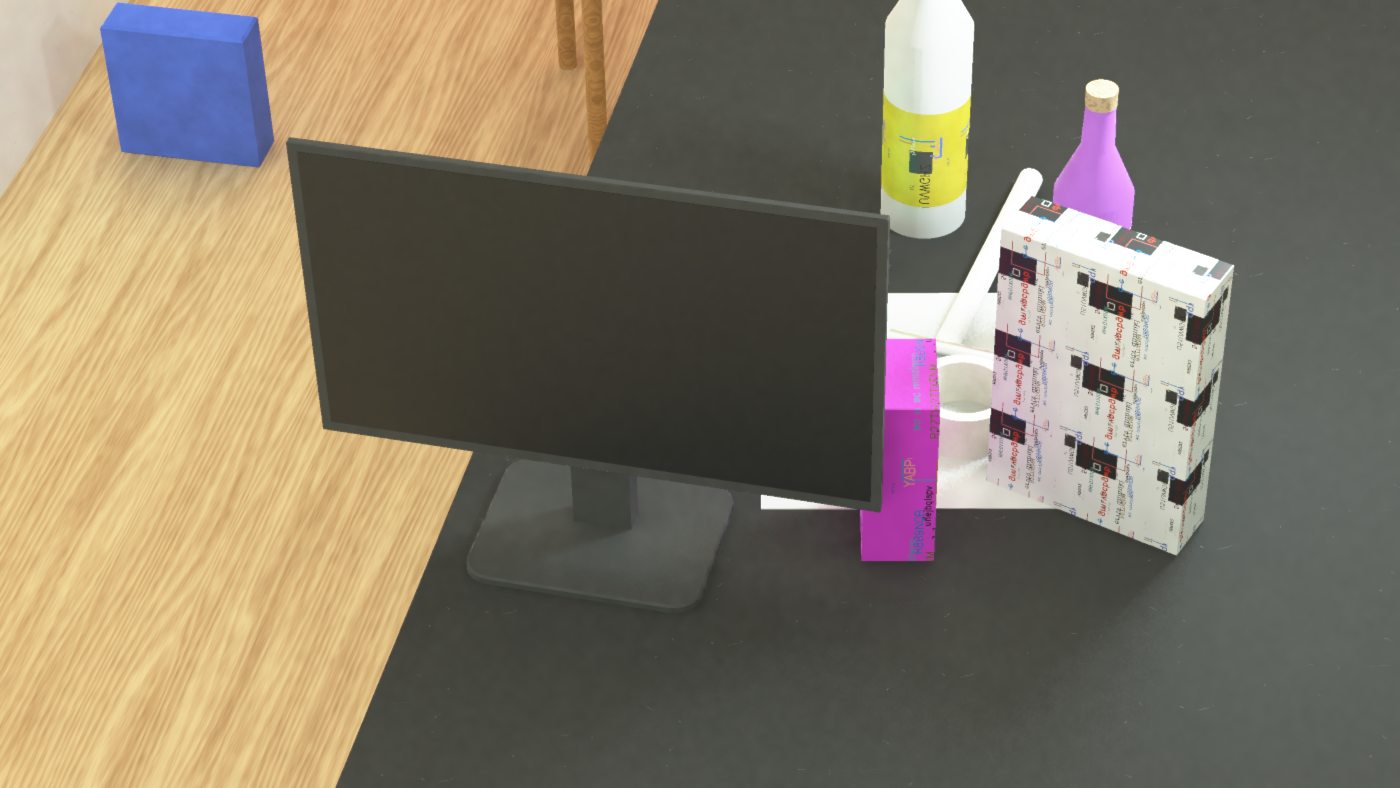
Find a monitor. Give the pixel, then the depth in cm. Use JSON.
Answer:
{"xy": [597, 354], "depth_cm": 263.2}

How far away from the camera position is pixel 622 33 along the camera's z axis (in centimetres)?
468.0

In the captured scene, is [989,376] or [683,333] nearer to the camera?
[683,333]

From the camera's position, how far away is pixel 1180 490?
269.5 centimetres

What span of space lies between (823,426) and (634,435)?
17.6cm

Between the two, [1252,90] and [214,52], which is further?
[214,52]

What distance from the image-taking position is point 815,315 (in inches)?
100.21

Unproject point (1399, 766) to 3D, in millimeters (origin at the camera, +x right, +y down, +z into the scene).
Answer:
(589, 314, 2543)

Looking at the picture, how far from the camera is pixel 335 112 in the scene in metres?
4.529

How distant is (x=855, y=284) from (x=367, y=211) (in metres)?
0.427

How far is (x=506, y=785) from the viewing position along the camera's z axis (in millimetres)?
2545

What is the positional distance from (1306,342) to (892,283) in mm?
416

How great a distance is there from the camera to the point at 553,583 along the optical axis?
2719 mm

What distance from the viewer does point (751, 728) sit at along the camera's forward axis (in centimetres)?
259.1

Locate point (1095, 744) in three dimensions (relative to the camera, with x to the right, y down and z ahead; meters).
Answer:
(0.336, 0.298, 2.569)

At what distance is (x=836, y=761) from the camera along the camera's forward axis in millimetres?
2559

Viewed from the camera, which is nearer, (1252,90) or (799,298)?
(799,298)

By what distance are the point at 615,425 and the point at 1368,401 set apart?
2.472 feet
